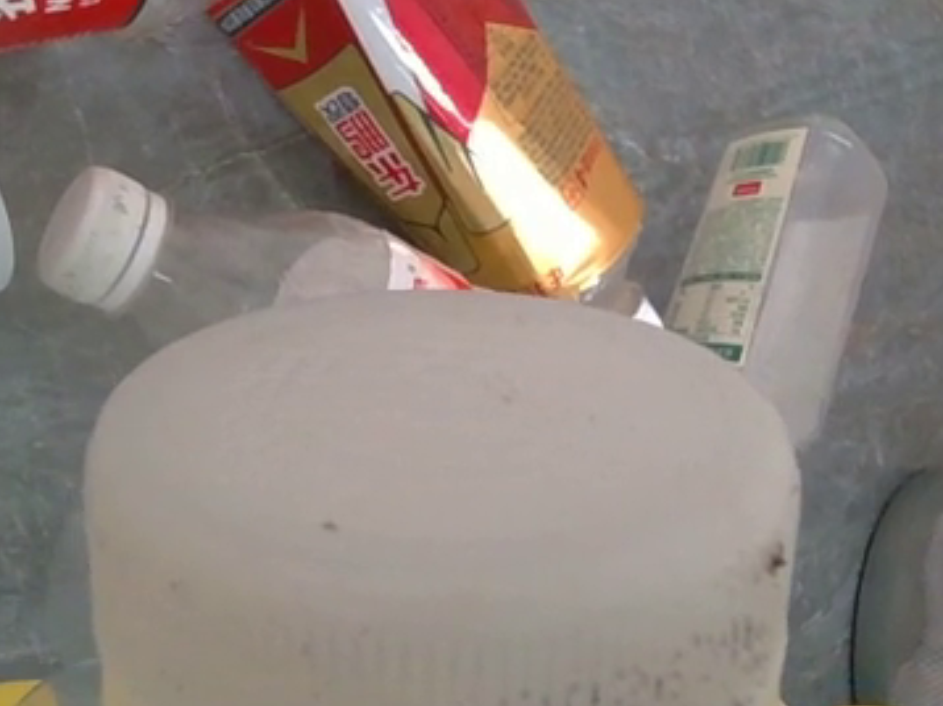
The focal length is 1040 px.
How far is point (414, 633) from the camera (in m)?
0.066
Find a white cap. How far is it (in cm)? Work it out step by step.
Pixel: (104, 233)
Edges: (74, 298), (133, 180)
Apparent size = sqrt((133 - 74)**2 + (298 - 180)**2) = 132 px
True size ~ 3.1 cm
Depth = focal length * true size / apparent size = 1040 * 3.1 / 132 = 24.4 cm
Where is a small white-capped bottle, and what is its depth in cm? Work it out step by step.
Pixel: (778, 256)
Edges: (693, 242), (857, 296)
Apparent size = sqrt((857 - 693)**2 + (296 - 242)**2) = 173 px
True size ~ 6.9 cm
Depth = focal length * true size / apparent size = 1040 * 6.9 / 173 = 41.5 cm
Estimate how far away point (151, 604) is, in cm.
7.1
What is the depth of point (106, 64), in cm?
28.4
